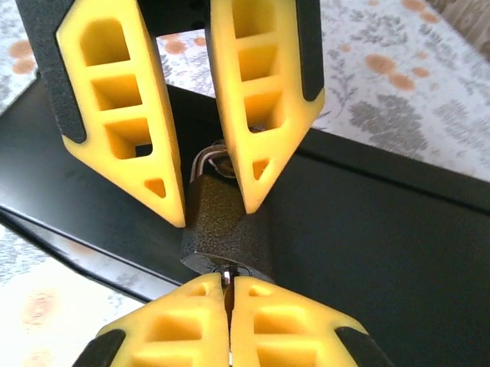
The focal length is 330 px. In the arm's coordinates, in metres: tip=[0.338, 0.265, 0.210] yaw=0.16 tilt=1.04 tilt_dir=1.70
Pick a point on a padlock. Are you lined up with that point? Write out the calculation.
Padlock: at (224, 238)
Where the gripper would land if lowered vertically: (212, 354)
Gap right in the picture ≈ -0.002 m
Gap up in the picture ≈ 0.012 m
Picture right, in the arm's axes = (cos(yaw), sin(yaw)) = (cos(0.16), sin(0.16)) = (0.987, 0.159)
Picture up, in the arm's axes = (-sin(yaw), cos(yaw)) = (-0.159, 0.987)
Move = gap right · picture right + gap up · picture up = -0.002 · (0.987, 0.159) + 0.012 · (-0.159, 0.987) = (-0.004, 0.012) m
Goal = tip + move = (0.338, 0.265) + (-0.004, 0.012) = (0.334, 0.277) m
Length of the move = √((-0.004)² + 0.012²) = 0.013 m
Lined up (within 0.02 m)? 0.013 < 0.02, so yes
